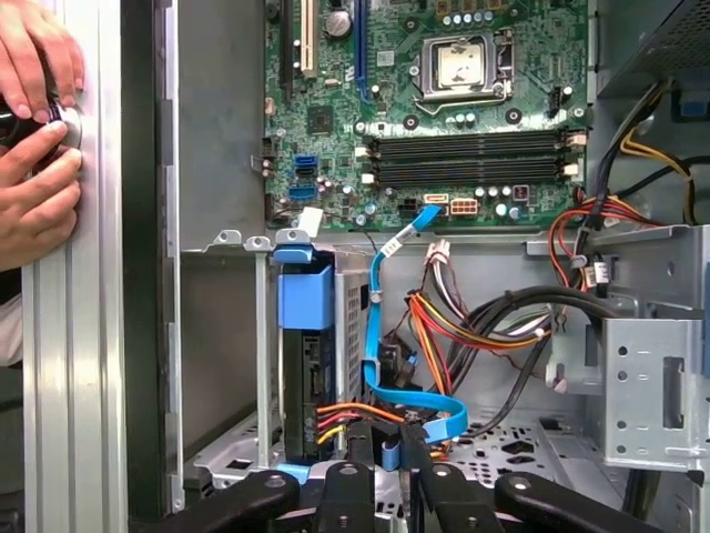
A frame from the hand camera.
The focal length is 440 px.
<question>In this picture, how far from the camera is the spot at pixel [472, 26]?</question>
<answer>Approximately 328 mm.</answer>
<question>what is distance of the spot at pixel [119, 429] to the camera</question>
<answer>Approximately 424 mm.</answer>
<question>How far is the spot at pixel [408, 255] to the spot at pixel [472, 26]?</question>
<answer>Approximately 180 mm.</answer>
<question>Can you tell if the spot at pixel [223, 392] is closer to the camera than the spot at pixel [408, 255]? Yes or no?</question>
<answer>Yes.</answer>
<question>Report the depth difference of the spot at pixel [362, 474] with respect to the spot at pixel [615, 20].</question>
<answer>Approximately -177 mm.</answer>
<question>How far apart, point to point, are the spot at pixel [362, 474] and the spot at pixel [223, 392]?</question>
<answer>Approximately 209 mm.</answer>
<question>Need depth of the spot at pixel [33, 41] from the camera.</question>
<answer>Approximately 390 mm.</answer>
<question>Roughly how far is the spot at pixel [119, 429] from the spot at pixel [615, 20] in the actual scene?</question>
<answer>Approximately 533 mm.</answer>
